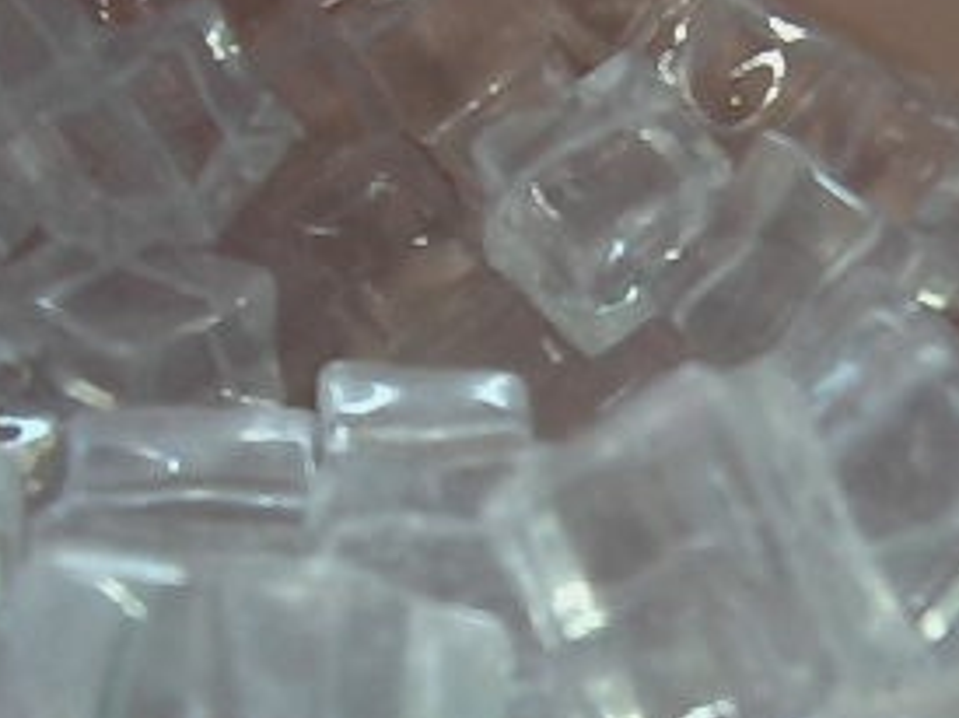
Looking at the ice at (600, 180), how wide is it? Tell me briefly.
Maybe 1.3 inches.

If I'm looking through this camera, how far away is the ice at (600, 180)? Tell me briefly.
8.3 inches.

